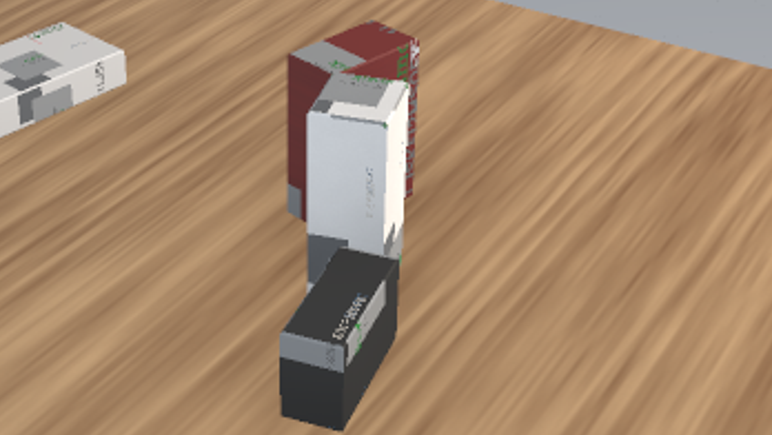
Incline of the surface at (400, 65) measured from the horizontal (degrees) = 90
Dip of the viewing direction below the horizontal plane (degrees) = 33
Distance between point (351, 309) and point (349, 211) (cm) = 5.1
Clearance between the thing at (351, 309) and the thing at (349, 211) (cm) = 1.2
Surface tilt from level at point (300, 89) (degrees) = 90
